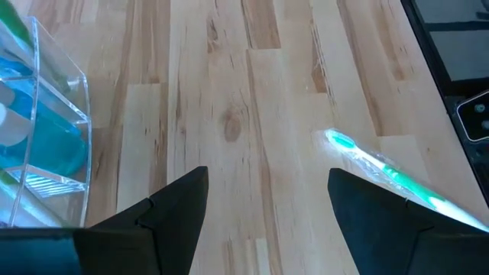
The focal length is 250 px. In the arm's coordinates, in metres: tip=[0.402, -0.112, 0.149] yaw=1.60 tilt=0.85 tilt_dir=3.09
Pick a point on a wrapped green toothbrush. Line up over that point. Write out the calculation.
Wrapped green toothbrush: pixel (382, 172)
Going straight down, the gripper lands at: (245, 229)
Offset right in the picture ≈ 0.140 m
Offset up in the picture ≈ 0.055 m
Picture right, in the arm's axes = (cos(yaw), sin(yaw)) = (cos(1.60), sin(1.60)) = (-0.029, 1.000)
Picture up, in the arm's axes = (-sin(yaw), cos(yaw)) = (-1.000, -0.029)
Move = offset right × picture right + offset up × picture up = 0.140 × (-0.029, 1.000) + 0.055 × (-1.000, -0.029) = (-0.059, 0.138) m
Target = tip + move = (0.402, -0.112) + (-0.059, 0.138) = (0.343, 0.026) m
Length of the move = √((-0.059)² + 0.138²) = 0.150 m
Lined up to begin with (within 0.02 m)? 0.150 ≥ 0.02, so no
